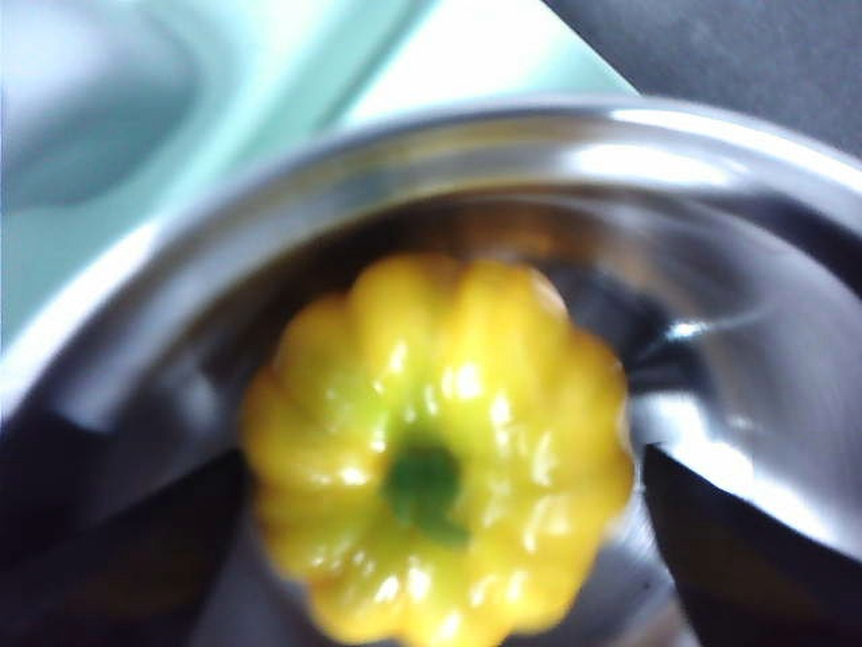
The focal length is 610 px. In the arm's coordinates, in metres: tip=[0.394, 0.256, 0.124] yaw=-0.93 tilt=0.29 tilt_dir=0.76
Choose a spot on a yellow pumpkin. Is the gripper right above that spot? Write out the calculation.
Yellow pumpkin: at (439, 445)
Where the gripper would land: (446, 467)
Offset right in the picture ~ -0.001 m
Offset up in the picture ~ 0.012 m
Picture right, in the arm's axes = (cos(yaw), sin(yaw)) = (cos(-0.93), sin(-0.93)) = (0.598, -0.802)
Picture up, in the arm's axes = (-sin(yaw), cos(yaw)) = (0.802, 0.598)
Move = offset right * picture right + offset up * picture up = -0.001 * (0.598, -0.802) + 0.012 * (0.802, 0.598) = (0.009, 0.008) m
Target = tip + move = (0.394, 0.256) + (0.009, 0.008) = (0.403, 0.264) m
Length of the move = sqrt(0.009**2 + 0.008**2) = 0.012 m
Lined up (within 0.02 m)? 0.012 < 0.02, so yes
